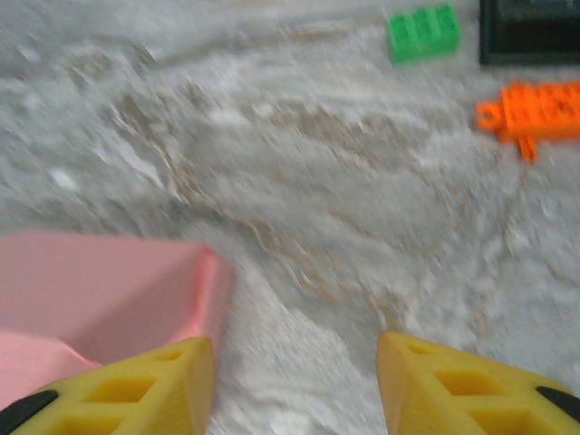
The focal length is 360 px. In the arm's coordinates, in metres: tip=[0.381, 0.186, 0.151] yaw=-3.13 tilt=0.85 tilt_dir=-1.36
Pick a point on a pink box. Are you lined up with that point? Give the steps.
Pink box: pixel (115, 298)
Where the gripper would land if lowered vertically: (344, 357)
Offset right in the picture ~ -0.087 m
Offset up in the picture ~ 0.024 m
Picture right, in the arm's axes = (cos(yaw), sin(yaw)) = (cos(-3.13), sin(-3.13)) = (-1.000, -0.012)
Picture up, in the arm's axes = (-sin(yaw), cos(yaw)) = (0.012, -1.000)
Move = offset right * picture right + offset up * picture up = -0.087 * (-1.000, -0.012) + 0.024 * (0.012, -1.000) = (0.087, -0.023) m
New position = tip + move = (0.381, 0.186) + (0.087, -0.023) = (0.468, 0.163) m
Distance to move = sqrt(0.087**2 + (-0.023)**2) = 0.090 m
Lined up (within 0.02 m)? 0.090 >= 0.02, so no
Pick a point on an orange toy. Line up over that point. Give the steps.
Orange toy: pixel (530, 113)
Where the gripper would land if lowered vertically: (344, 357)
Offset right in the picture ~ 0.129 m
Offset up in the picture ~ 0.140 m
Picture right, in the arm's axes = (cos(yaw), sin(yaw)) = (cos(-3.13), sin(-3.13)) = (-1.000, -0.012)
Picture up, in the arm's axes = (-sin(yaw), cos(yaw)) = (0.012, -1.000)
Move = offset right * picture right + offset up * picture up = 0.129 * (-1.000, -0.012) + 0.140 * (0.012, -1.000) = (-0.127, -0.142) m
New position = tip + move = (0.381, 0.186) + (-0.127, -0.142) = (0.254, 0.044) m
Distance to move = sqrt((-0.127)**2 + (-0.142)**2) = 0.191 m
Lined up before moving (within 0.02 m)? 0.191 >= 0.02, so no
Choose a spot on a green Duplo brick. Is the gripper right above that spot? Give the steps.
Green Duplo brick: pixel (423, 32)
Where the gripper would land if lowered vertically: (344, 357)
Offset right in the picture ~ 0.077 m
Offset up in the picture ~ 0.219 m
Picture right, in the arm's axes = (cos(yaw), sin(yaw)) = (cos(-3.13), sin(-3.13)) = (-1.000, -0.012)
Picture up, in the arm's axes = (-sin(yaw), cos(yaw)) = (0.012, -1.000)
Move = offset right * picture right + offset up * picture up = 0.077 * (-1.000, -0.012) + 0.219 * (0.012, -1.000) = (-0.074, -0.220) m
New position = tip + move = (0.381, 0.186) + (-0.074, -0.220) = (0.307, -0.034) m
Distance to move = sqrt((-0.074)**2 + (-0.220)**2) = 0.232 m
Lined up (within 0.02 m)? 0.232 >= 0.02, so no
